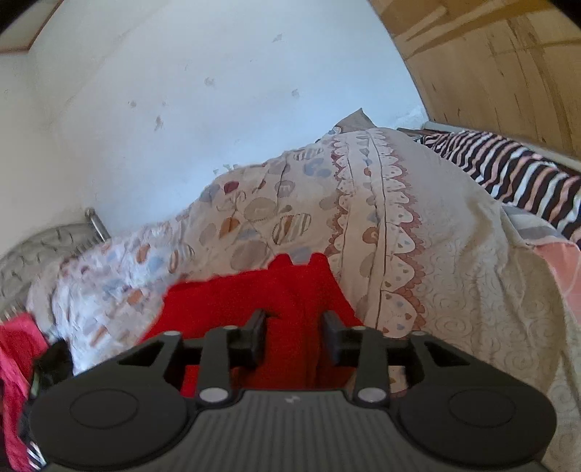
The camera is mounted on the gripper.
Camera distance of pixel (236, 36) (inches)? No need to be exact.
42 inches.

depth from camera for pixel (482, 210)
In inches, please. No need to be exact.
11 inches.

Is pixel (213, 123) in excess of 83 inches from the lens? Write 1 for yes and 0 for no.
0

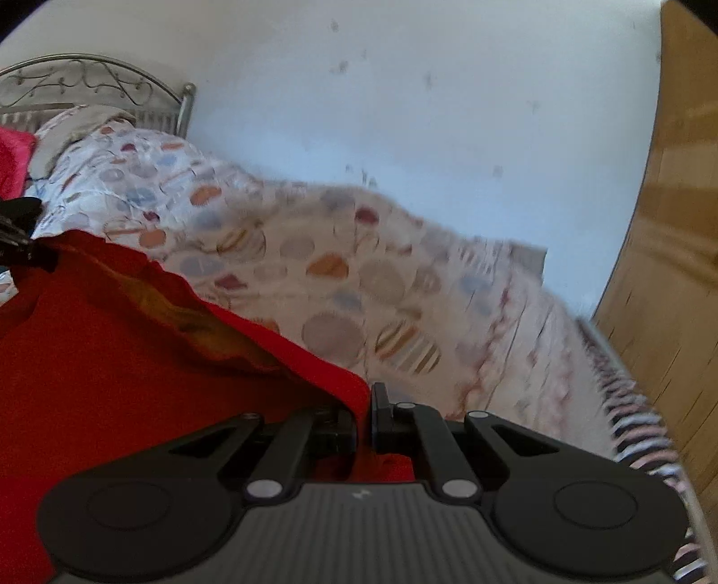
Camera distance of pixel (610, 441) (inches)? No need to be exact.
13 inches.

depth from camera for pixel (361, 191)
In inches, please. No need to be exact.
25 inches.

Is pixel (220, 258) in excess of 10 inches from the lens? Write 1 for yes and 0 for no.
1

